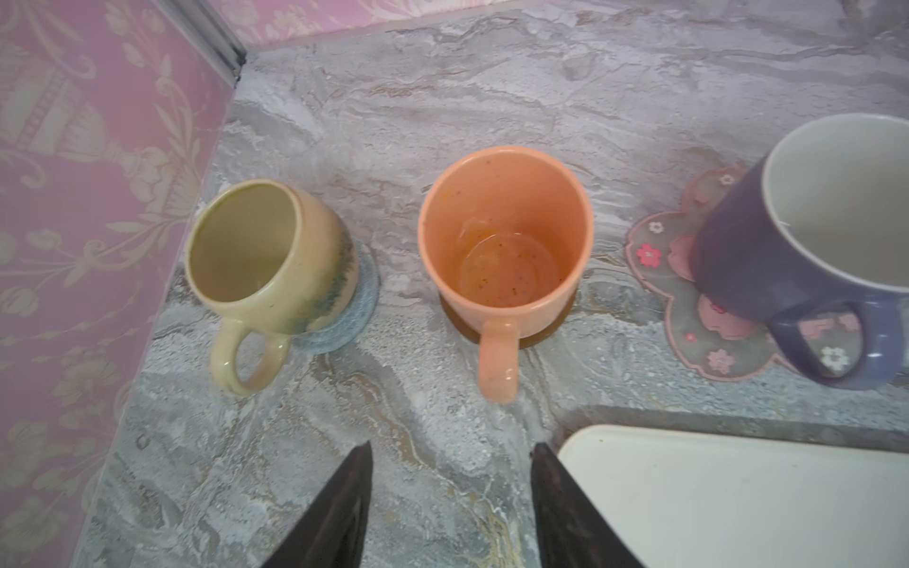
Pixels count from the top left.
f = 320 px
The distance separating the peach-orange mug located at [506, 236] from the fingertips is 18.5 cm.
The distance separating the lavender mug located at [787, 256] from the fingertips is 18.4 cm.
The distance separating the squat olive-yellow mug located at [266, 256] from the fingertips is 23.3 cm.
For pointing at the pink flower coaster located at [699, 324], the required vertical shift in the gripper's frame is down.
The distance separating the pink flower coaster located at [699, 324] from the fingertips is 21.7 cm.
